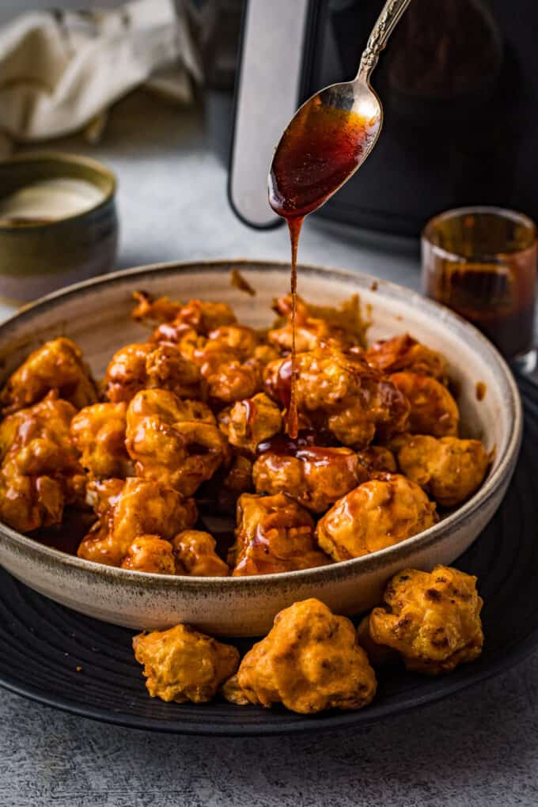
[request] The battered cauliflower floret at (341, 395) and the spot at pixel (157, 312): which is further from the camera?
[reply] the spot at pixel (157, 312)
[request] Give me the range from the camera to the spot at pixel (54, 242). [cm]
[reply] ~78.2 cm
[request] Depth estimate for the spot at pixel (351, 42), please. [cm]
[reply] ~73.9 cm
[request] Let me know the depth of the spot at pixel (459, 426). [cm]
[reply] ~64.9 cm
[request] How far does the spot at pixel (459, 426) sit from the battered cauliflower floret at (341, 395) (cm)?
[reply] ~8.2 cm
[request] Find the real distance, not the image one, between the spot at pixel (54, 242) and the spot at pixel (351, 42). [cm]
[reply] ~18.1 cm
